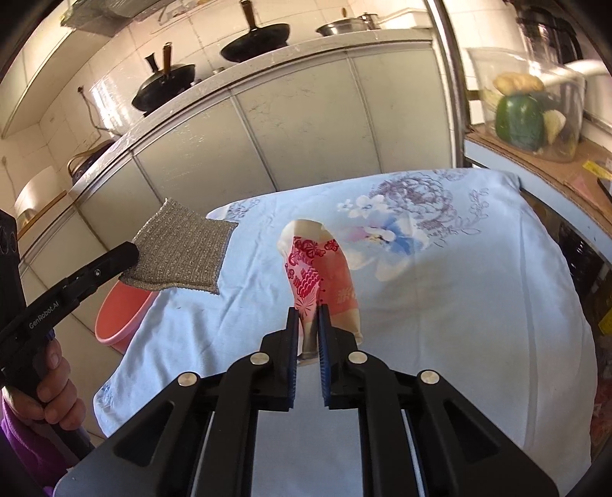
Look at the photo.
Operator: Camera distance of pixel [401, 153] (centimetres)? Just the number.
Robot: 81.3
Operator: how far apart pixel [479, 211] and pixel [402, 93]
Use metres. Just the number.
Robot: 0.703
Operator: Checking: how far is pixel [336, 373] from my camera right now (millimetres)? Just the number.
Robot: 74
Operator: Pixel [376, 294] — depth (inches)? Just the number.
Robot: 8.1
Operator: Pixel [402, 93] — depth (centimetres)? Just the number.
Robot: 66.3
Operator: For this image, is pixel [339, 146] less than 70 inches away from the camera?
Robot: yes
